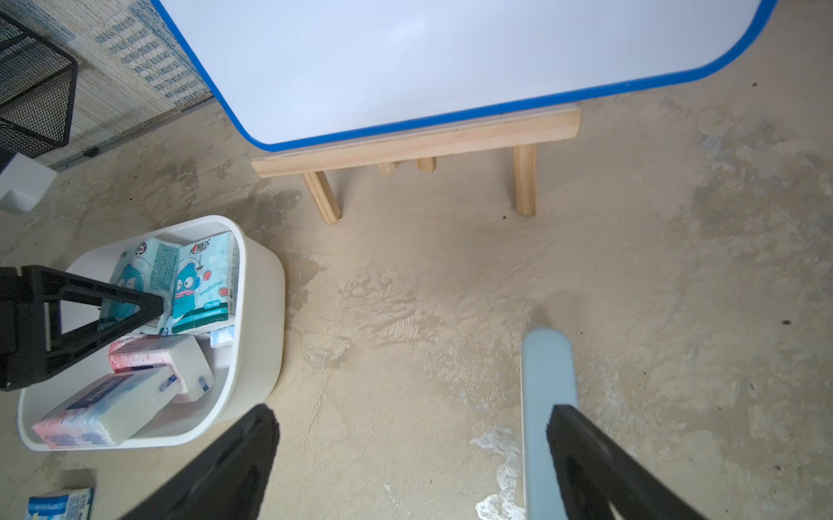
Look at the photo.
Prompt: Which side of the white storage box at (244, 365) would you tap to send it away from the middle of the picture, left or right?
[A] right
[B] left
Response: A

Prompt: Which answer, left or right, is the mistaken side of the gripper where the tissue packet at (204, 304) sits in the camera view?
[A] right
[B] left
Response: A

